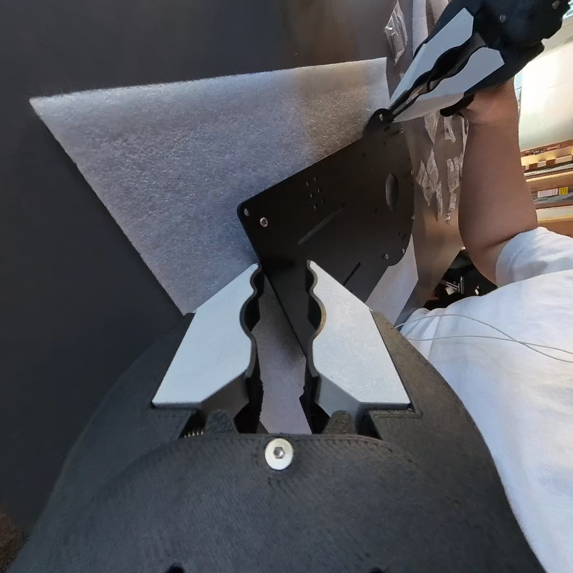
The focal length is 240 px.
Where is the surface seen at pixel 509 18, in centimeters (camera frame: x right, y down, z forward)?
(20.1, -24.1, 21.6)

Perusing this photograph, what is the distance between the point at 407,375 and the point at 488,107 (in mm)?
400

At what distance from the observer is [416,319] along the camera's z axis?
0.345 meters

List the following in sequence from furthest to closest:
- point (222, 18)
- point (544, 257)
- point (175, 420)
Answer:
point (544, 257), point (222, 18), point (175, 420)

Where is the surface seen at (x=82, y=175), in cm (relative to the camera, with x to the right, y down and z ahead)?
(-7.9, -4.3, 9.4)

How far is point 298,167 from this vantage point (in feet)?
0.574

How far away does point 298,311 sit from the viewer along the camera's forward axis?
167 mm

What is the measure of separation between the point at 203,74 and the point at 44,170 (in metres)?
0.090

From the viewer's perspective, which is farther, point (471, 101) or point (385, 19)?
point (471, 101)

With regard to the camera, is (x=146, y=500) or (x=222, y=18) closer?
(x=146, y=500)

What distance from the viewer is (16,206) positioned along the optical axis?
0.082m

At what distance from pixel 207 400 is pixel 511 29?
378 millimetres

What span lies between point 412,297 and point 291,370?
0.904 feet

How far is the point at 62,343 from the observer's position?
0.092 m

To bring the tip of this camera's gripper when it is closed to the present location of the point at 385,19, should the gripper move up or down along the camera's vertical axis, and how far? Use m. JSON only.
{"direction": "up", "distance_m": 0.276}

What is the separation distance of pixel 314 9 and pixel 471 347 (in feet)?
1.091

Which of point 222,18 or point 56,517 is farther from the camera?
point 222,18

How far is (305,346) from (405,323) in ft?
0.765

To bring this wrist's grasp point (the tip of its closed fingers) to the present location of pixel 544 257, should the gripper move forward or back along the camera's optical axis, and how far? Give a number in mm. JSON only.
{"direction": "forward", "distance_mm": 180}

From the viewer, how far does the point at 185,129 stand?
0.388ft

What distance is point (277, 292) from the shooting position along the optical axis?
15.2 centimetres

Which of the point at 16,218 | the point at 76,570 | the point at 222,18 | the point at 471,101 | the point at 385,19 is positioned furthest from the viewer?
the point at 471,101

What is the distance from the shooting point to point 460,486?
0.159 ft

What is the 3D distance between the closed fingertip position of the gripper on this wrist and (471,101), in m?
0.334

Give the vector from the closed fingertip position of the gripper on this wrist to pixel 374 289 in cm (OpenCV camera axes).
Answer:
(10.0, 1.8, 11.8)

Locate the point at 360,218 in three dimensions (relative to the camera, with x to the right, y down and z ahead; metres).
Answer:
(0.068, -0.062, 0.219)

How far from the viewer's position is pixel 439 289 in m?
2.953
